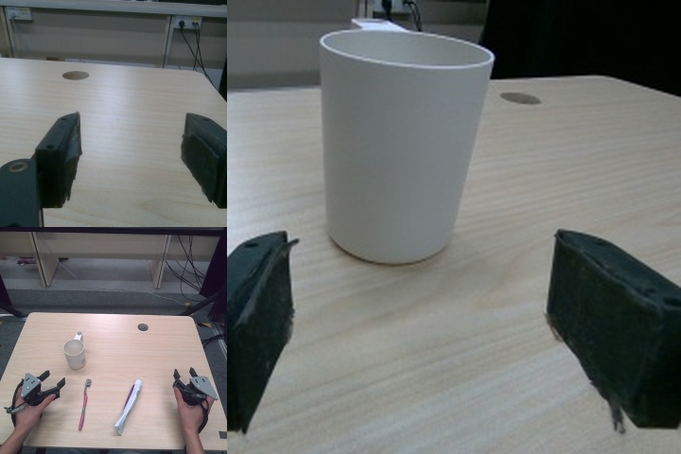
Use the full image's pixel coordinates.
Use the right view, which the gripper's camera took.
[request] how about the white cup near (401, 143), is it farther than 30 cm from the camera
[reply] nope
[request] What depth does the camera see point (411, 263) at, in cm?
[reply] 20.8 cm
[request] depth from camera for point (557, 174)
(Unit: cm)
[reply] 33.1 cm
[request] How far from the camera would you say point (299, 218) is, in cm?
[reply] 22.6 cm
